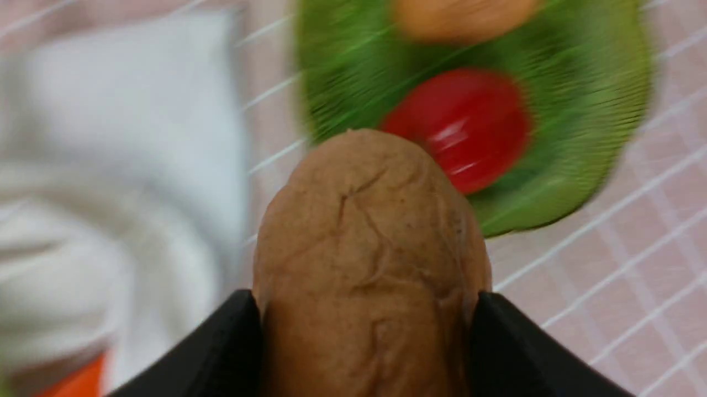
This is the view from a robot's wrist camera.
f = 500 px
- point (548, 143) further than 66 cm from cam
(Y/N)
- N
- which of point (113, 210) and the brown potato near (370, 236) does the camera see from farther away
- Point (113, 210)
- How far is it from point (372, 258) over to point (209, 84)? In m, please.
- Approx. 0.235 m
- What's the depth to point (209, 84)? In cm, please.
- Approx. 30.0 cm
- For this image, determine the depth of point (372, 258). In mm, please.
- Approx. 101 mm
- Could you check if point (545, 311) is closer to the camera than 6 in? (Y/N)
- N
